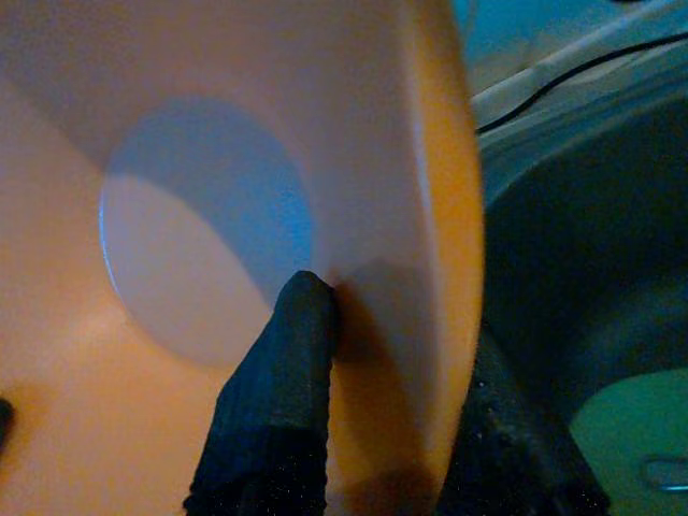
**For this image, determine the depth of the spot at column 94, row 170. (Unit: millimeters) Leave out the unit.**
148

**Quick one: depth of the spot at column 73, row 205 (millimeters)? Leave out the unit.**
149

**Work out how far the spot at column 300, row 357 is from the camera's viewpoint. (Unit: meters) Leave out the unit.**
0.066

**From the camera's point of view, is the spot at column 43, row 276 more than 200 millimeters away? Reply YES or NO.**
NO

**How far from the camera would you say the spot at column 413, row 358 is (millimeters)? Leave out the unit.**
66

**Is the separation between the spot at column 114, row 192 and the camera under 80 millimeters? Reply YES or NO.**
NO

